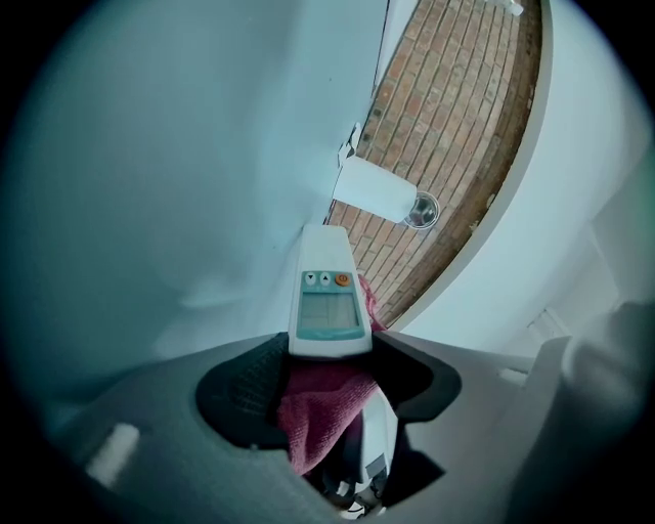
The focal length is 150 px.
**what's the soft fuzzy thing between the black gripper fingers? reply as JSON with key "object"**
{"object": "cloth"}

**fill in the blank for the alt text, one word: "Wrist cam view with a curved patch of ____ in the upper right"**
bricks

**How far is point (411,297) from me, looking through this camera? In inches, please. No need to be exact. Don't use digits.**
Thirty-four inches

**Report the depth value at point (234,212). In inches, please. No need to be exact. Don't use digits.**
Two inches

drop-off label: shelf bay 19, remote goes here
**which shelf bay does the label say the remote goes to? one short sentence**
The remote goes to shelf bay 19.

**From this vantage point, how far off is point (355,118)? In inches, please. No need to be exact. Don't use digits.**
Nine inches

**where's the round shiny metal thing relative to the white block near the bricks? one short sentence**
The round metal thing is at the right end of the white block.

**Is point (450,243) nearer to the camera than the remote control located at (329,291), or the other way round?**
The remote control located at (329,291)

